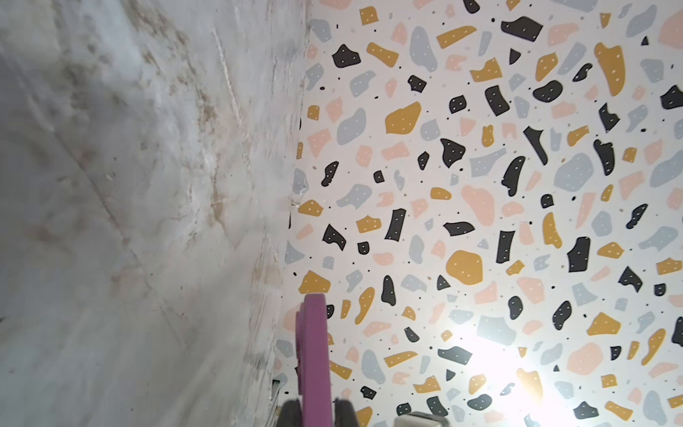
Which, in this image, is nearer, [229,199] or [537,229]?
[229,199]

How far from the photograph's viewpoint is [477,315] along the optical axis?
1.939 ft

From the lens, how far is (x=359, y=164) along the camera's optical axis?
0.555 m

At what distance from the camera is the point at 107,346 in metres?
0.125

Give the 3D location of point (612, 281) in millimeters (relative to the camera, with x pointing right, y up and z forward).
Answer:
(451, -108, 592)

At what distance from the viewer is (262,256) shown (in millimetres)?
351

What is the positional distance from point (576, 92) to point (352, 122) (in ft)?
1.121

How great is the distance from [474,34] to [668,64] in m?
0.286

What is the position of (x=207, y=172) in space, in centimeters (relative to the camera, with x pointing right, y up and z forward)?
(-8.0, 2.2, 19.7)

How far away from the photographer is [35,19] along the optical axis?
0.086 meters

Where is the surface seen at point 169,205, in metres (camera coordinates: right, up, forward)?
(-0.084, 0.003, 0.160)

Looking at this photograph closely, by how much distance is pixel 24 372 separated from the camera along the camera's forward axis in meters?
0.091

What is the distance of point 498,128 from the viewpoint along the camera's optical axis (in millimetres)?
554

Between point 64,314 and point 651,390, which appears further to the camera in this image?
point 651,390

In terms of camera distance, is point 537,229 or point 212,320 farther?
point 537,229

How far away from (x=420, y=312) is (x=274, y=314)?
26.4 cm

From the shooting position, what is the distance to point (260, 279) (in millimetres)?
358

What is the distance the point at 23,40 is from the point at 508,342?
68.0 cm

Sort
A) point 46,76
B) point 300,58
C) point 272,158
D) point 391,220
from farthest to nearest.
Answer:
point 391,220, point 300,58, point 272,158, point 46,76

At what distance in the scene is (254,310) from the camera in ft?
1.148

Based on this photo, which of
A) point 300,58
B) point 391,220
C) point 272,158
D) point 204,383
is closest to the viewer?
point 204,383

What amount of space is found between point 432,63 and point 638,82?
1.005 ft

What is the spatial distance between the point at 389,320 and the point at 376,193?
0.680 feet
